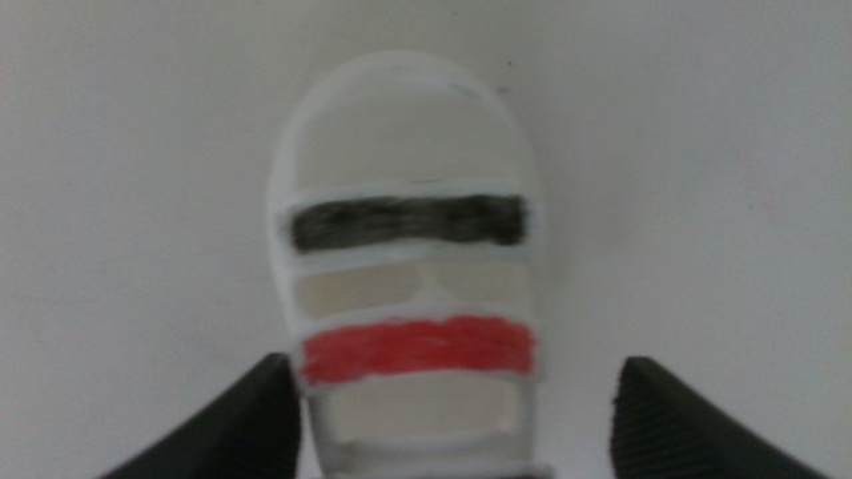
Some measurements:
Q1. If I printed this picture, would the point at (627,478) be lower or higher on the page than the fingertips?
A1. Lower.

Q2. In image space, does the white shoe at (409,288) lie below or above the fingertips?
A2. Above.

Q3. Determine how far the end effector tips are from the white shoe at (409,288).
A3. Roughly 2.8 centimetres.

